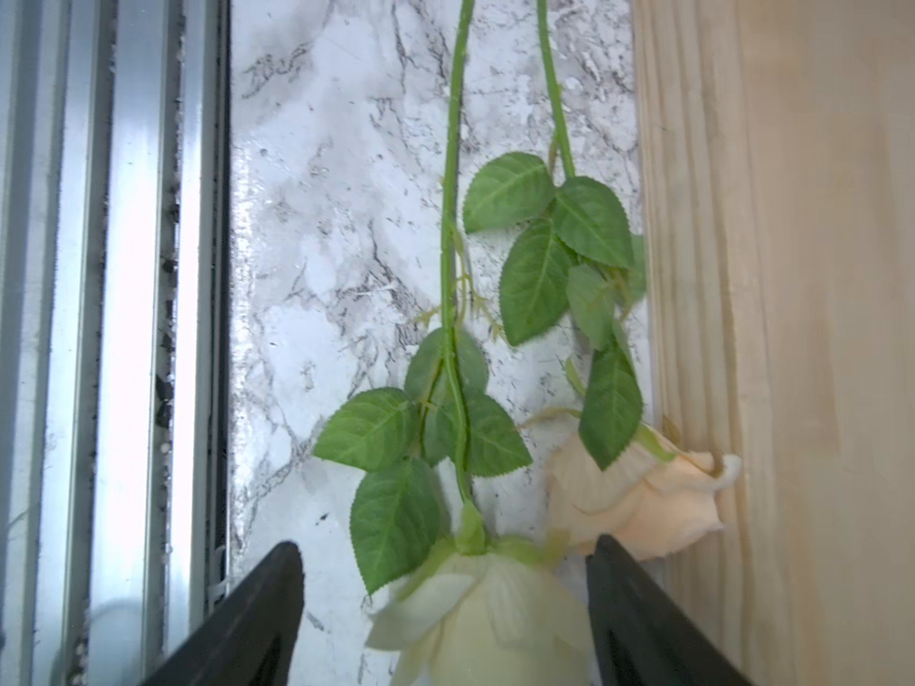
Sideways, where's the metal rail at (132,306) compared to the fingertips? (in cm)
Left by 14.1 centimetres

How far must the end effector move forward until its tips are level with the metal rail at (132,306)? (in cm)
10.1 centimetres

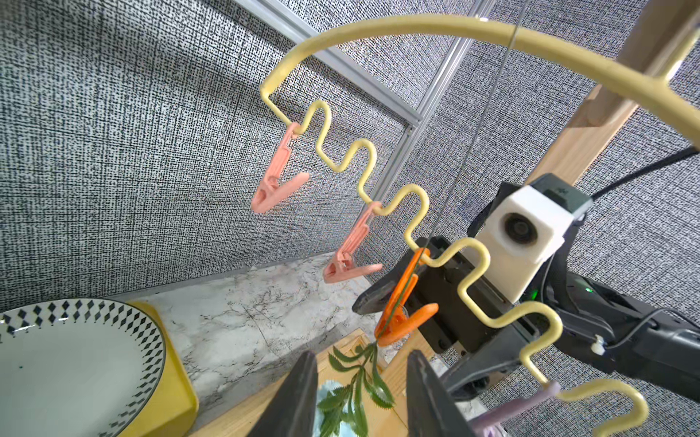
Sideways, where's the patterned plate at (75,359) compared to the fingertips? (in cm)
Left by 35.6 centimetres

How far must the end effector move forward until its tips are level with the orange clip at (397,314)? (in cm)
6.2 centimetres

